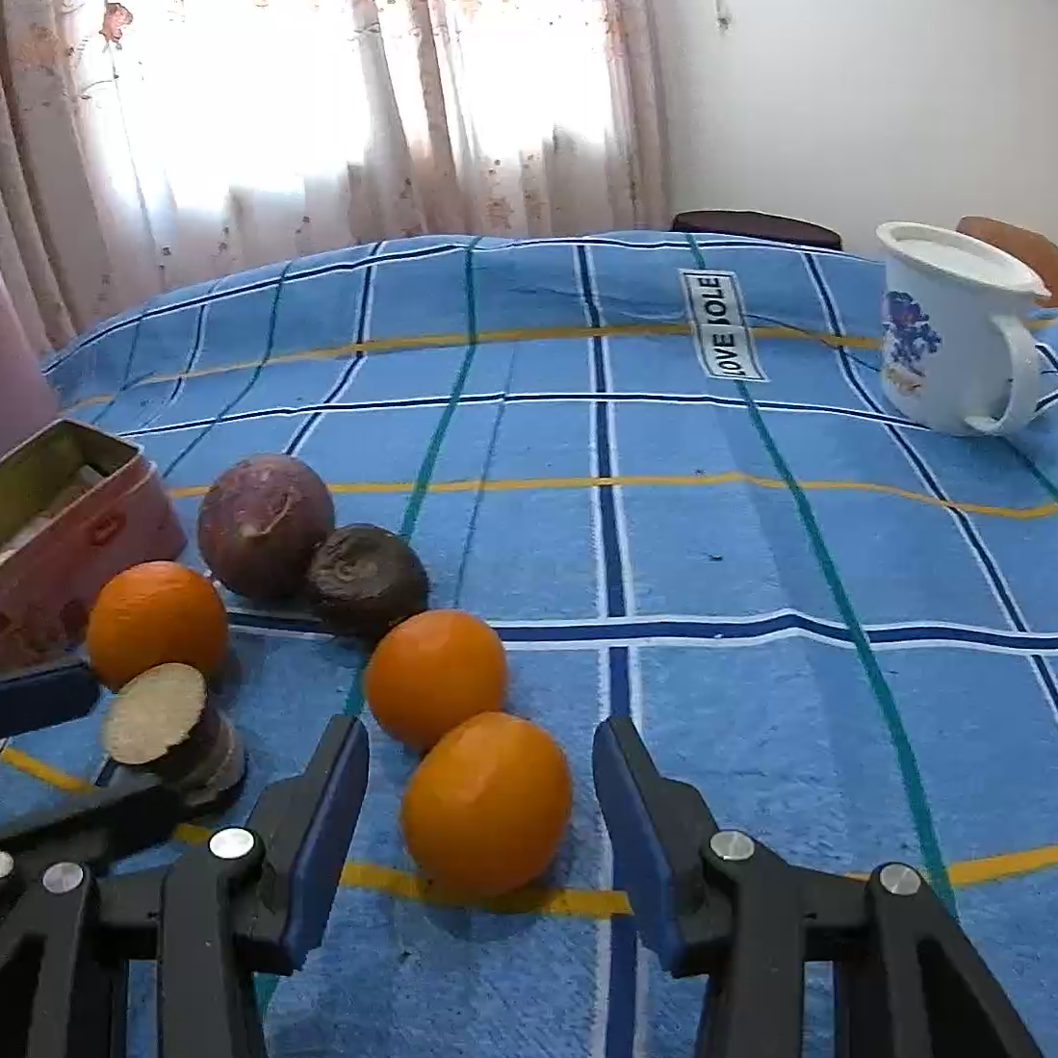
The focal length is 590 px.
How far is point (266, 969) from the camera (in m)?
0.062
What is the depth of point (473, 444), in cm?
26.1
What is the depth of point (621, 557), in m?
0.189
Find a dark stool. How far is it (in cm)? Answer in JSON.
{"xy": [697, 220], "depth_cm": 160.1}
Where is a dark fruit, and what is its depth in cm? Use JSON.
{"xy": [365, 572], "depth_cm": 17.6}
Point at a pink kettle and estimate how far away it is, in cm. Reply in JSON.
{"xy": [1, 390], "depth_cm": 37.9}
